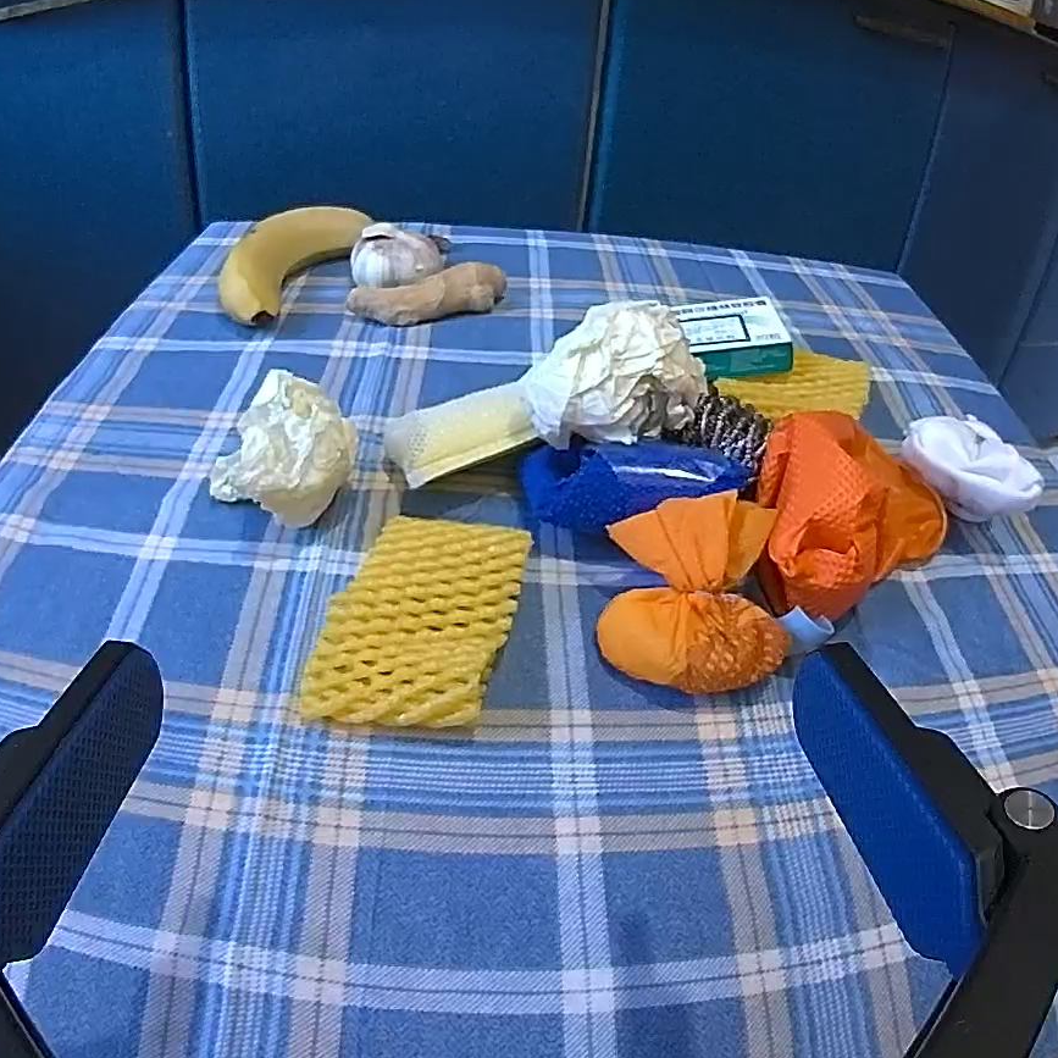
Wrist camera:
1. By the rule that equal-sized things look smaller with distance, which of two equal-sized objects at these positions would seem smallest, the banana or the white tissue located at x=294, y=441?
the banana
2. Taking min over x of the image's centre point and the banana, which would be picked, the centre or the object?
the object
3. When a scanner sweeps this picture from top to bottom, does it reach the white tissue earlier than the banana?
no
